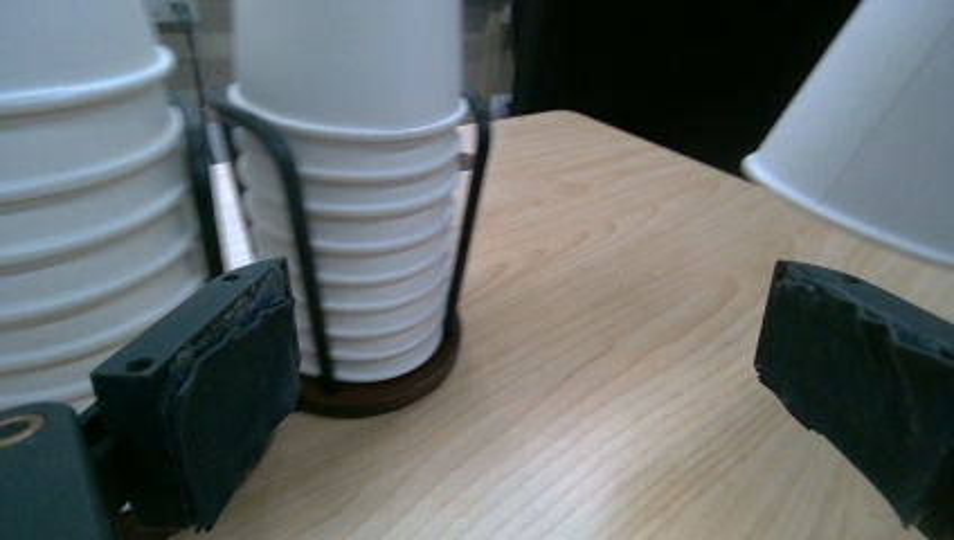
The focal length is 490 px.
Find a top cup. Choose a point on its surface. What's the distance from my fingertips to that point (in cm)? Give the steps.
Where the fingertips would meet: at (518, 302), depth ≈ 11.4 cm
Top cup: at (345, 61), depth ≈ 14.7 cm
Ahead = object depth - fingertip depth = 14.7 - 11.4 = 3.3 cm
Right of the fingertips ≈ -4.9 cm
Down from the fingertips ≈ -7.1 cm
Straight-line distance = √(ahead² + right² + down²) = √(3.3² + (-4.9)² + (-7.1)²) = 9.2 cm
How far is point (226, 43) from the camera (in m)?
1.34
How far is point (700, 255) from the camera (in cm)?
37.2
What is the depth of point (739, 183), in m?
0.51
